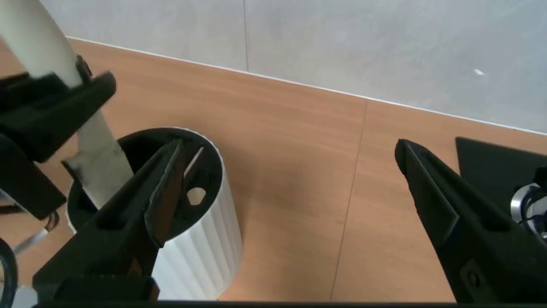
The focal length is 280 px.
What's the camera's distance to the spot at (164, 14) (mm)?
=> 675
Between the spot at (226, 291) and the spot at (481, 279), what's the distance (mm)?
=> 370
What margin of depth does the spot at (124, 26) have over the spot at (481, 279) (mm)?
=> 670
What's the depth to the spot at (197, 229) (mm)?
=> 236
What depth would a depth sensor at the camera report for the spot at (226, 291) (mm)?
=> 383
